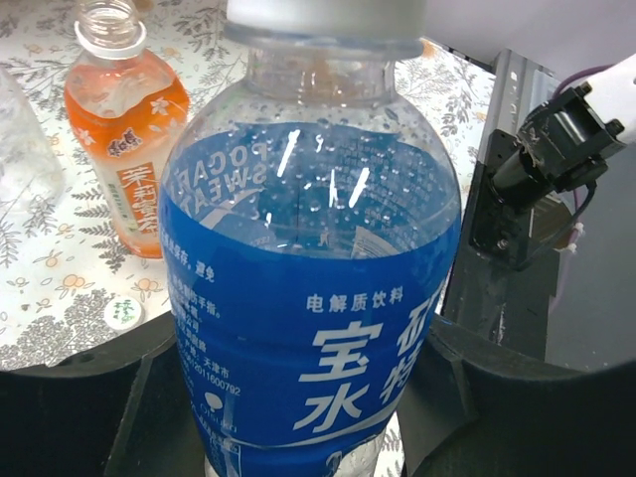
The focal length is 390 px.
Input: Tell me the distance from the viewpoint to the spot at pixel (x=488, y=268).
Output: 43.7 cm.
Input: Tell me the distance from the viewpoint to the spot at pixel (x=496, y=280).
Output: 43.3 cm.
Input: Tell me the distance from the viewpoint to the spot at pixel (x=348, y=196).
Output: 6.2 cm.
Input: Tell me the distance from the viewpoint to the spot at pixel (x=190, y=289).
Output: 6.5 cm.
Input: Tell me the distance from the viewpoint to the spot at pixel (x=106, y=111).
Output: 20.0 cm.
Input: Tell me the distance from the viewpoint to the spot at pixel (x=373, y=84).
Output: 6.9 cm.
